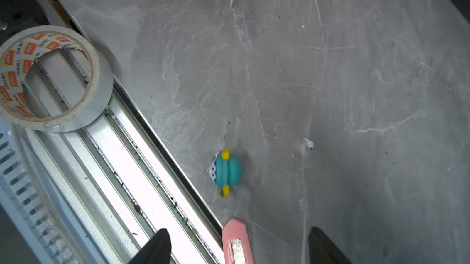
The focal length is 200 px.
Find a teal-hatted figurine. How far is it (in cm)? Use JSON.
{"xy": [226, 173], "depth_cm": 16.2}
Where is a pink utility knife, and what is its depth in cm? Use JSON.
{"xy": [239, 262], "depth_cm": 19.0}
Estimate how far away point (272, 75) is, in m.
0.22
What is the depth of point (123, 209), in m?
0.20
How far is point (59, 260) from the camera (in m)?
0.18
